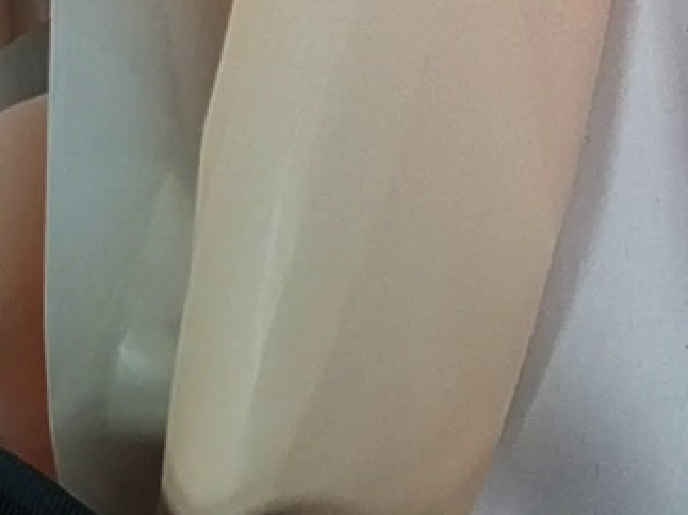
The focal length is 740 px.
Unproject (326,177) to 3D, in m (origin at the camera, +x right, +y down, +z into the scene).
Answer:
(-0.002, -0.010, 0.090)

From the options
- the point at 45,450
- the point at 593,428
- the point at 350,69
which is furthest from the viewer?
the point at 593,428

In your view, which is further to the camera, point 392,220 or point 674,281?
point 674,281

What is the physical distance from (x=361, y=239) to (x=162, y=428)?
1.74 inches

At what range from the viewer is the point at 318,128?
0.291ft

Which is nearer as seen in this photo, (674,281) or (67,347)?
(67,347)

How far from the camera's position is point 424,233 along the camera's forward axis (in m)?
0.098

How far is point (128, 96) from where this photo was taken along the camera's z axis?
4.03 inches

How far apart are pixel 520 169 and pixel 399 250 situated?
22 mm

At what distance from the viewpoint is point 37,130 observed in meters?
0.107

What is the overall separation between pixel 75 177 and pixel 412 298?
50 mm

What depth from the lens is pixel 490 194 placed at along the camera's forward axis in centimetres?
10.1

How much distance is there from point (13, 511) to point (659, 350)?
11.3 cm

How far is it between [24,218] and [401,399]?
0.208ft

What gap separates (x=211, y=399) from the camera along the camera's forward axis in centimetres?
9.4

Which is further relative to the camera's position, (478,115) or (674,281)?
(674,281)

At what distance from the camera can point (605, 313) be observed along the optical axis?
0.134 m

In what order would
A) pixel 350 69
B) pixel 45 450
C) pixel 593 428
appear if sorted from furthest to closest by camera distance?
pixel 593 428, pixel 45 450, pixel 350 69

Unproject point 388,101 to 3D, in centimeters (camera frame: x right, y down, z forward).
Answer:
(0.6, -2.0, 9.1)

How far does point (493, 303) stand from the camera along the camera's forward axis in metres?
0.105

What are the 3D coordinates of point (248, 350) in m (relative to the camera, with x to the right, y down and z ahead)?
(-0.012, 0.012, 0.092)

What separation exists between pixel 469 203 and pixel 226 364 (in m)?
0.039

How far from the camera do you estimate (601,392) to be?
13.2 centimetres
